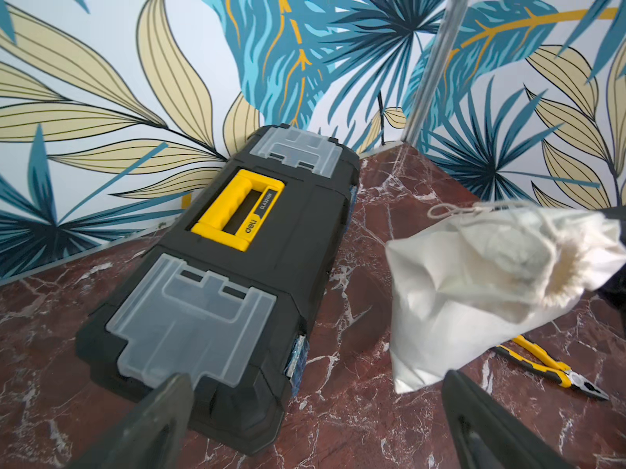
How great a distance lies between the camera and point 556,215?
17.1 cm

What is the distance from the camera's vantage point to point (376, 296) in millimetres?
480

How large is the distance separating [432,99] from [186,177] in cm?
69.1

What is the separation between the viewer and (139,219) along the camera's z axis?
52.7 centimetres

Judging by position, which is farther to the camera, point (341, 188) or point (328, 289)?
point (328, 289)

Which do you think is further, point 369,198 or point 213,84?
point 369,198

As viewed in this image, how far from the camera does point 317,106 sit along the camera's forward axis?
0.597 meters

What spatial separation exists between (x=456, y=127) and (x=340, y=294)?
1.879 feet

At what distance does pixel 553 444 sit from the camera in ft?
1.203

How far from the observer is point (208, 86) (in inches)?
17.53

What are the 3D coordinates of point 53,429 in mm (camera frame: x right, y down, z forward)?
(-321, 226, 330)

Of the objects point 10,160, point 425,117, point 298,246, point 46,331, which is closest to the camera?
point 298,246

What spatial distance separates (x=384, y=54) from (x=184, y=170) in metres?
0.508

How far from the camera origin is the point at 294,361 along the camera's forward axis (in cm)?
26.9

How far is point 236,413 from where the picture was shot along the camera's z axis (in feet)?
0.692

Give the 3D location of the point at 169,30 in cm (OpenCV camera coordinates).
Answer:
(-20.2, -26.9, 37.2)

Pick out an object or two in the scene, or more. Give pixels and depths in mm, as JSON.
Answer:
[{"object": "bag", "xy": [469, 292], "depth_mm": 190}]

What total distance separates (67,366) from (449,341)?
0.490 metres
